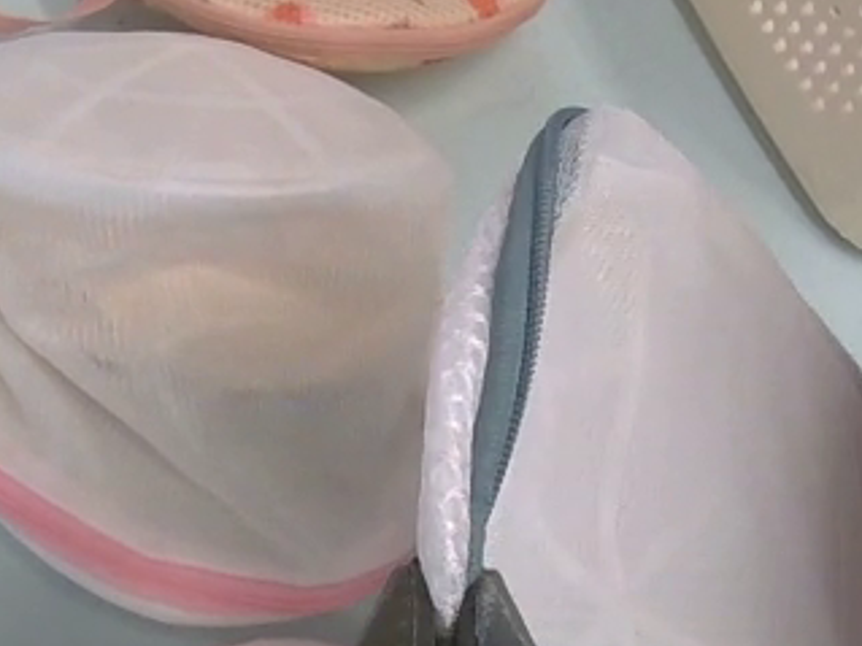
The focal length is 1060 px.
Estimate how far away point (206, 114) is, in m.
0.28
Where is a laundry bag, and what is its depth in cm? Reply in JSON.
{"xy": [166, 277], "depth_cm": 28.1}
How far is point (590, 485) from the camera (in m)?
0.18
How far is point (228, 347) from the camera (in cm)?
29.5
